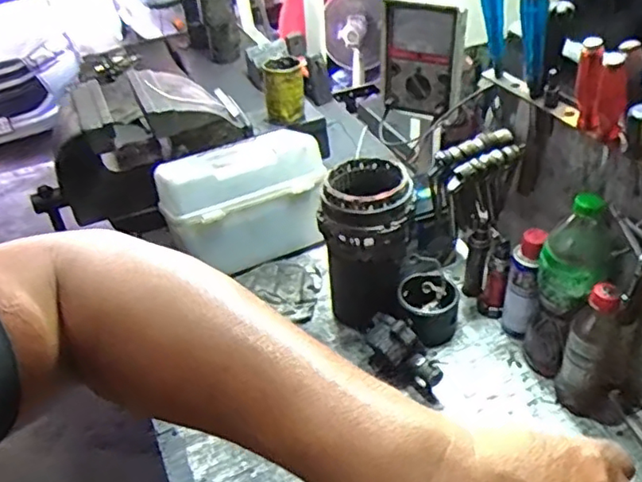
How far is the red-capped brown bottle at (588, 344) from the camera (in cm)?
73.8
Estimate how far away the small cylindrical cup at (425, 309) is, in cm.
89.3
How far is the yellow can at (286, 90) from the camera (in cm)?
119.0
